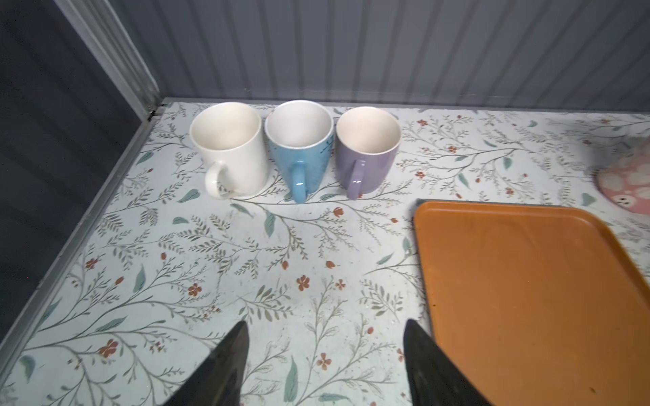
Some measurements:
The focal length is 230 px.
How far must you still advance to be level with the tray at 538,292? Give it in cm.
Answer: roughly 13.5 cm
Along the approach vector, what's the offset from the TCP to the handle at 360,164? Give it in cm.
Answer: roughly 20.7 cm
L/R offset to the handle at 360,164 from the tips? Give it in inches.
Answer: right by 1.8 in
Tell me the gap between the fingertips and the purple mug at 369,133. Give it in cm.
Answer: roughly 29.1 cm
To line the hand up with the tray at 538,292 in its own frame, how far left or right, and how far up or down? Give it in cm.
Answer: right by 25.9 cm, down by 12.4 cm
